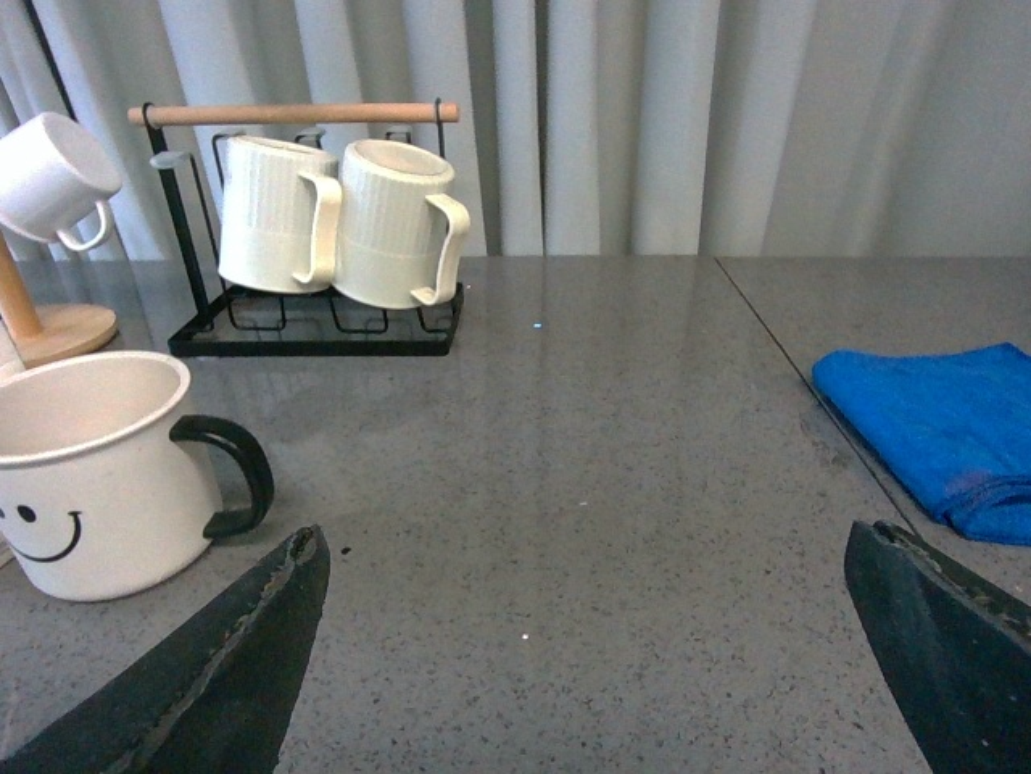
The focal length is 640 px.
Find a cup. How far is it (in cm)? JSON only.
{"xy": [102, 468], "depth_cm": 25.8}
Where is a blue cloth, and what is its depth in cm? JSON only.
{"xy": [943, 426], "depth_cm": 37.4}
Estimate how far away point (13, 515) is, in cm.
25.9
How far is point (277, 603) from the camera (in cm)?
8.5
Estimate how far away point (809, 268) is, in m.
0.675
